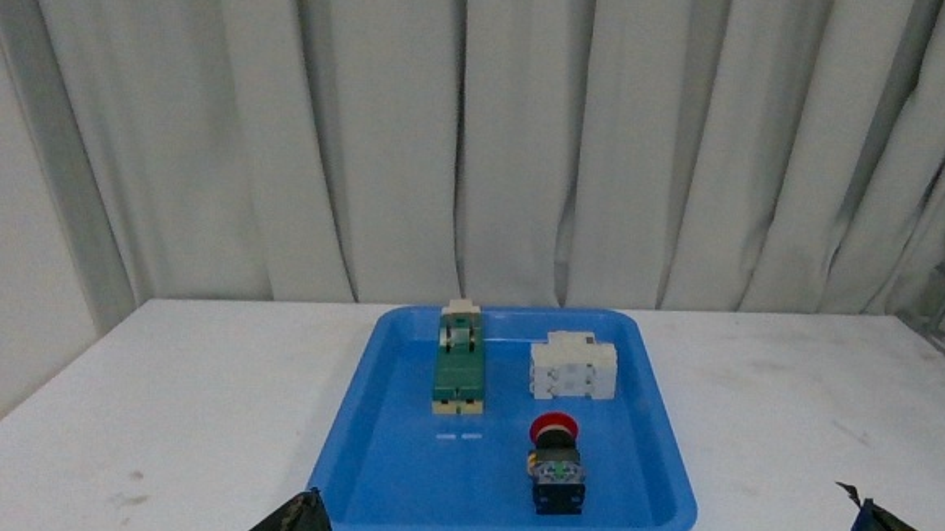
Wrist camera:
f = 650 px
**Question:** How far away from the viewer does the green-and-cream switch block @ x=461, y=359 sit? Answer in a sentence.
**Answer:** That's 591 mm.

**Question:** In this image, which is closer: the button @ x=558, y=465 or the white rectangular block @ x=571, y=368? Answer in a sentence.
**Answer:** Pretty sure it's the button.

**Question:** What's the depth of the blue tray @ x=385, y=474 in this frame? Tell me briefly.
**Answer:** Close to 494 mm.

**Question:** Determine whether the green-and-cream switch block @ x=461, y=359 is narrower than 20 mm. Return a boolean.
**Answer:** False

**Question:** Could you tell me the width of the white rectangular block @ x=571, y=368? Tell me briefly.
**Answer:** 75 mm

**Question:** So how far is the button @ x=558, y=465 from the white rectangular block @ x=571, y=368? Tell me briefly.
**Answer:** Best guess: 136 mm.

